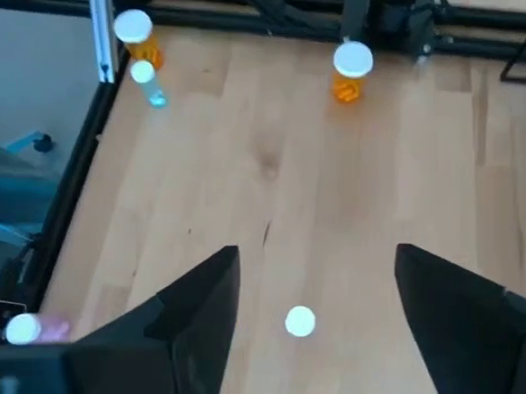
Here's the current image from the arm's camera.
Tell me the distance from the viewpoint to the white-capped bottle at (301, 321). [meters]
0.331

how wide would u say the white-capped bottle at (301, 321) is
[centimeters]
2.9

